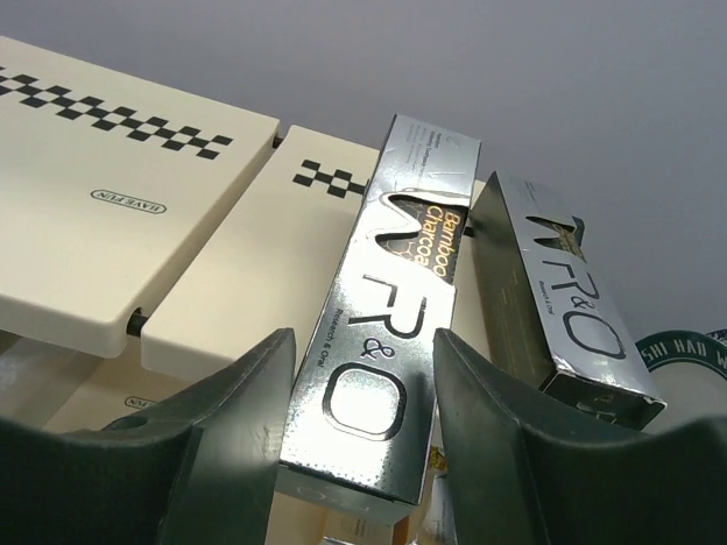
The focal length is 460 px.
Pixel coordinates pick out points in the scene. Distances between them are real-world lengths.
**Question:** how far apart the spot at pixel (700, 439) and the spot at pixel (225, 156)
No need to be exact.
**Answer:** 32 centimeters

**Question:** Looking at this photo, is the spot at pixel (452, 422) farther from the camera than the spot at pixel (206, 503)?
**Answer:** yes

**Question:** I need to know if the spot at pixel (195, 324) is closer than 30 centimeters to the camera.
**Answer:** yes

